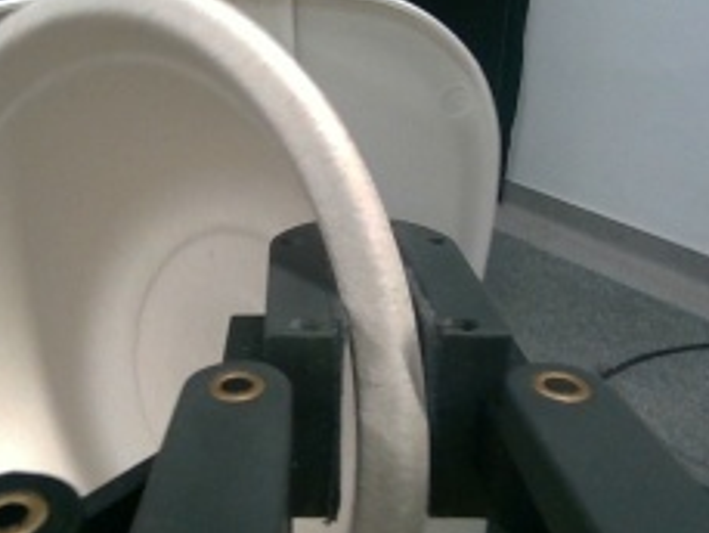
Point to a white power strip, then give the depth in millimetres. No white power strip in this image
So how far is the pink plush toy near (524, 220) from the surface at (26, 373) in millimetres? No pink plush toy visible
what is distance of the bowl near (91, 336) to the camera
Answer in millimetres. 186
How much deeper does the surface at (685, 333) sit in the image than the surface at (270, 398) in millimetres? 1452
